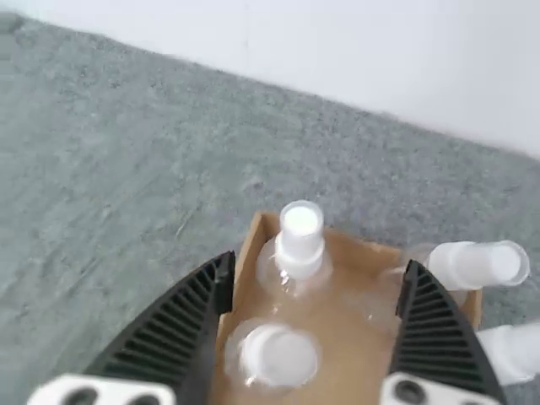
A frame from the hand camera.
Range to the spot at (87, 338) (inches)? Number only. 13.6
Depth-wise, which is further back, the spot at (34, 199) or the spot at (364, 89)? spot at (364, 89)
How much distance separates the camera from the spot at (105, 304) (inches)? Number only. 14.3
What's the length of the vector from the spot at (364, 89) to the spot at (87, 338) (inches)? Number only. 16.7
